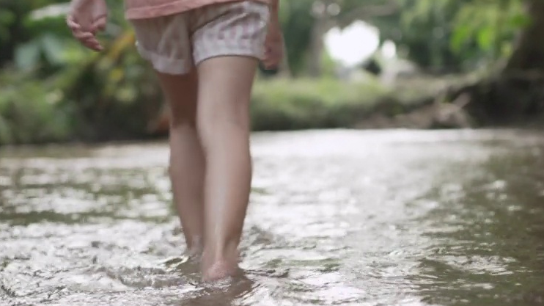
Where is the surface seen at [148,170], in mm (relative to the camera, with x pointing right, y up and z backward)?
(-818, -117, -5648)

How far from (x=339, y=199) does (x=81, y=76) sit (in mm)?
9600

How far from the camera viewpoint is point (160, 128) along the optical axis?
12.1 meters

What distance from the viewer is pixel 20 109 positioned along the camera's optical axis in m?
10.7

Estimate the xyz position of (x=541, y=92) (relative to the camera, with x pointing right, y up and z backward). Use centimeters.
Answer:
(365, 81, -1149)

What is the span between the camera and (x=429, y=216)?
2.82 metres

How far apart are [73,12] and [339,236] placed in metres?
0.97

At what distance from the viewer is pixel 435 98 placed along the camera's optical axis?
1384cm

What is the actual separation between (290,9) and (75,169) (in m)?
25.6

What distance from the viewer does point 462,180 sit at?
4116 mm

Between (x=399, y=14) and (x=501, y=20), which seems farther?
(x=399, y=14)

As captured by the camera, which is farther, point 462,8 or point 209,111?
point 462,8

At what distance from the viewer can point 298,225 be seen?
2.78 meters

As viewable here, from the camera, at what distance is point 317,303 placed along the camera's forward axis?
1.58m

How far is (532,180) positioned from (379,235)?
177cm

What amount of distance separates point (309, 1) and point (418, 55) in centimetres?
571

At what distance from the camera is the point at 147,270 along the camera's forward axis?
2.02 m

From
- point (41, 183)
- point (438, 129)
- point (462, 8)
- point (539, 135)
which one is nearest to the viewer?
point (41, 183)

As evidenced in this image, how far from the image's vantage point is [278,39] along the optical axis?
2498 millimetres

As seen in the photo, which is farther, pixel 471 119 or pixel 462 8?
pixel 462 8

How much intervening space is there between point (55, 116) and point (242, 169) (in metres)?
9.80

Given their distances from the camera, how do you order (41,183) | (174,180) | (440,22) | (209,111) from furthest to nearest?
(440,22)
(41,183)
(174,180)
(209,111)

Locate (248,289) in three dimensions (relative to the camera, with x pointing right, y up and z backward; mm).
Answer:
(-46, -275, -1716)
